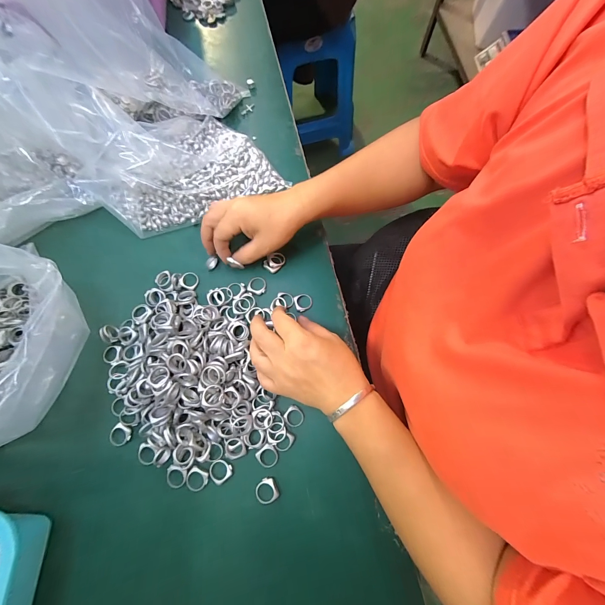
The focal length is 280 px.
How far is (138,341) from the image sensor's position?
0.332m

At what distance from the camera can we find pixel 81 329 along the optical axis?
0.298m

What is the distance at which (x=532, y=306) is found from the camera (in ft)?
0.522

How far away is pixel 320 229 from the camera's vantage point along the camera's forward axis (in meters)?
0.373

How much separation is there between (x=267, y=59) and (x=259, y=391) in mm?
537

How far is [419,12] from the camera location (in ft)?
4.220

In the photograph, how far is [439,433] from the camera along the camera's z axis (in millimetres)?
206

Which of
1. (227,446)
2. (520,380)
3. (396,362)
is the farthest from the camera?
(227,446)

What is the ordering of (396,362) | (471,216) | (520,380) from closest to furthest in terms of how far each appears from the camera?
(520,380) → (471,216) → (396,362)

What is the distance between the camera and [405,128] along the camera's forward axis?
0.312 meters

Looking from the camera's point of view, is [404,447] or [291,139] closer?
[404,447]

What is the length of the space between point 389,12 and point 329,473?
1.903 metres

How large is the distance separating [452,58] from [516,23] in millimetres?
399

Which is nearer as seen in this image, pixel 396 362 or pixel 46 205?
pixel 396 362

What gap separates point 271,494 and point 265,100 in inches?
21.67

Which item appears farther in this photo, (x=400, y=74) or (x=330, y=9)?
(x=400, y=74)

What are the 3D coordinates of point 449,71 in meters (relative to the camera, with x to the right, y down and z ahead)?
(0.663, -1.039, 1.240)

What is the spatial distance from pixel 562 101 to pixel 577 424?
0.171 meters

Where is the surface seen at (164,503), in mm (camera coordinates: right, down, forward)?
(-144, 210, 287)

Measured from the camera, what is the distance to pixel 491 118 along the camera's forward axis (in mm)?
194

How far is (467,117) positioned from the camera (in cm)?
23.4

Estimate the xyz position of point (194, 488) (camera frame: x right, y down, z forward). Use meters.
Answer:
(-0.114, 0.196, 0.292)
